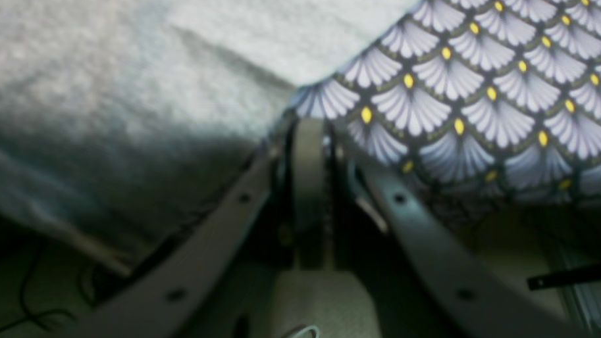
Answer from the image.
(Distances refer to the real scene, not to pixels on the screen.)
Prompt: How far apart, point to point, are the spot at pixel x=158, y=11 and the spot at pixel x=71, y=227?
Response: around 8.5 centimetres

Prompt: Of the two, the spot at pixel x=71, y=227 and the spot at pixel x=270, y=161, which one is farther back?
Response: the spot at pixel x=71, y=227

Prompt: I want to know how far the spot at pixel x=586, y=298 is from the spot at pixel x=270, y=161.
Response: around 109.9 centimetres

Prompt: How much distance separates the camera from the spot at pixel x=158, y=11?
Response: around 14.0 centimetres

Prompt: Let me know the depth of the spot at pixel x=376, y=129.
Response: around 13.7 centimetres

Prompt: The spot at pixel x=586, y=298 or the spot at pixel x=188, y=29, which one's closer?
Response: the spot at pixel x=188, y=29

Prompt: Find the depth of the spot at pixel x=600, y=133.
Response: around 15.1 centimetres

